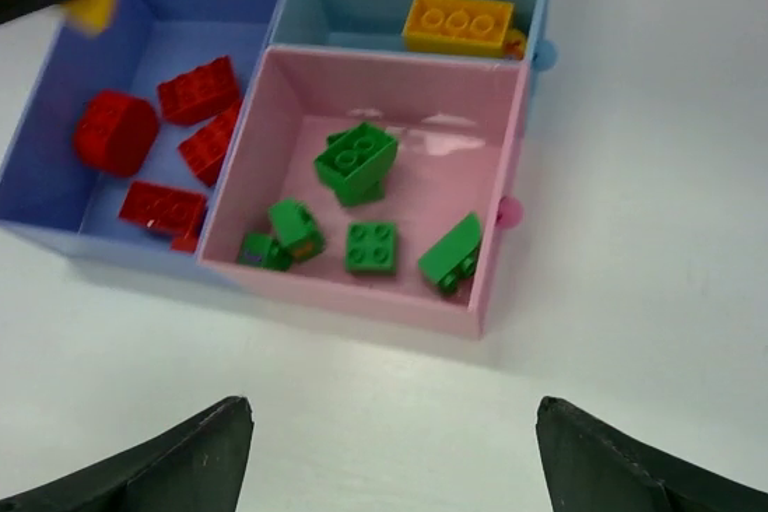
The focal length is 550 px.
gap between jaw tips and the pink tray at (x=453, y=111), in centimetres? Answer: About 27cm.
